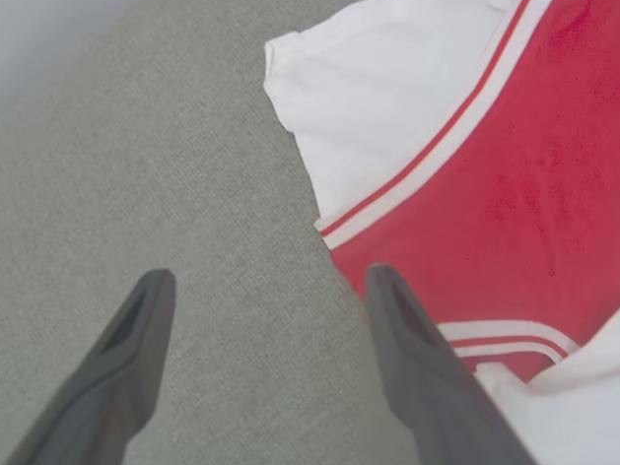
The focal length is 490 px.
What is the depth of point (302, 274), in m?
0.264
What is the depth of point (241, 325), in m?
0.266
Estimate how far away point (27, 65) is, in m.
0.504
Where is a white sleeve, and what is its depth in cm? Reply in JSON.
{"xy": [372, 75], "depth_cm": 27.5}
